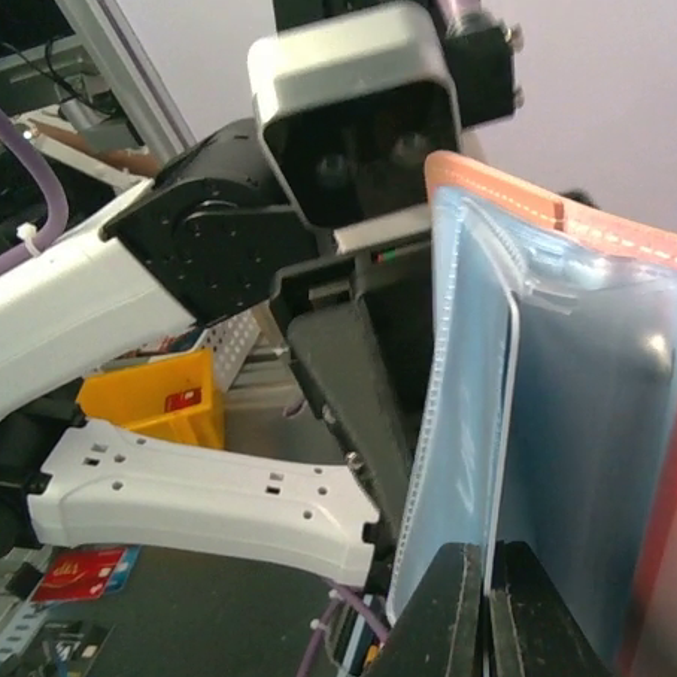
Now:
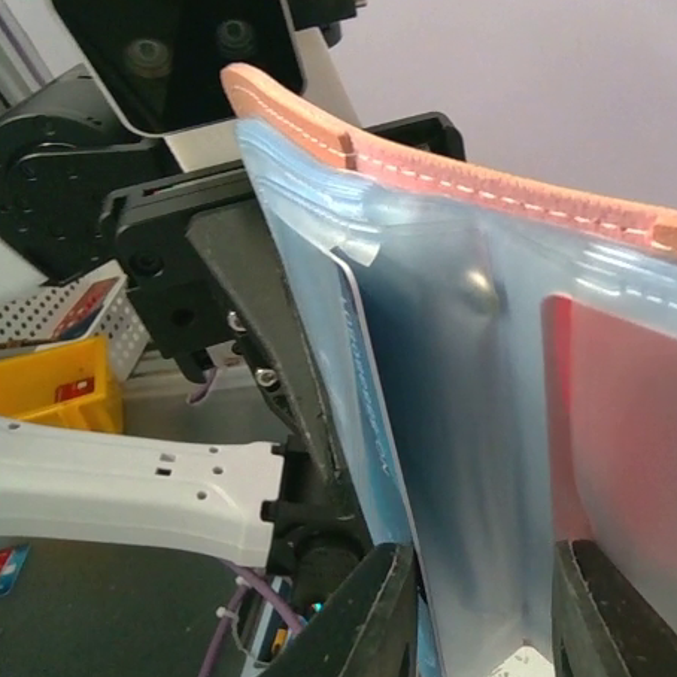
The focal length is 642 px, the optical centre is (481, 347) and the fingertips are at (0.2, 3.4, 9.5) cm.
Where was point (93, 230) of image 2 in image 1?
[242, 279]
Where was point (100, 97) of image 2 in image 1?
[258, 159]
